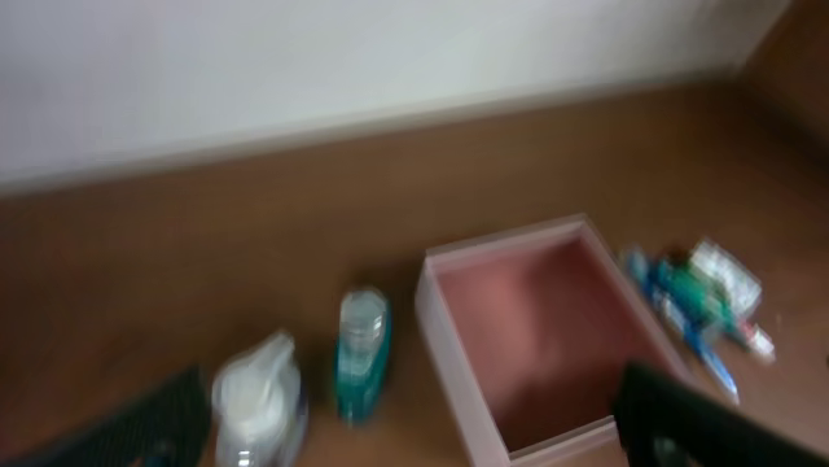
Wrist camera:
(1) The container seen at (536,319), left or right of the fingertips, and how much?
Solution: right 14.1 cm
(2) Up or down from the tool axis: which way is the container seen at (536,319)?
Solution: down
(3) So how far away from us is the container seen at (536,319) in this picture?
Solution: approximately 49.1 cm
